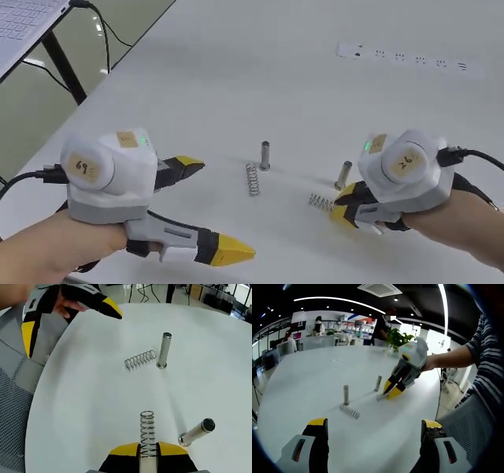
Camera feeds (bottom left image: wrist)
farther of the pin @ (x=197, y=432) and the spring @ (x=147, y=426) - The spring.
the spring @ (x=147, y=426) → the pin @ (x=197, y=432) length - 6cm.
